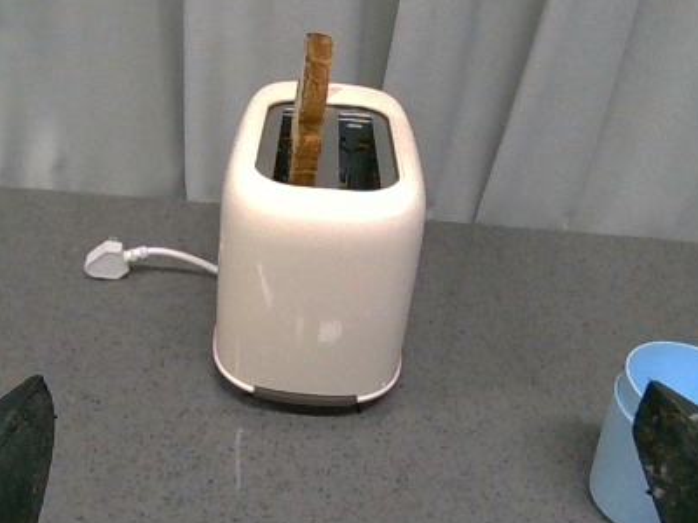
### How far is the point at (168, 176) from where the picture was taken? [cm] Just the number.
73.0

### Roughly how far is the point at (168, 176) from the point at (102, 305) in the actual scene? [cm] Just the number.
21.3

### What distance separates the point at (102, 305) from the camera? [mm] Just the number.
560

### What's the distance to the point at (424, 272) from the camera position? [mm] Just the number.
663

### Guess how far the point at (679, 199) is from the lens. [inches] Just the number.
28.6

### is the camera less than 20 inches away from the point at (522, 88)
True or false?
False.

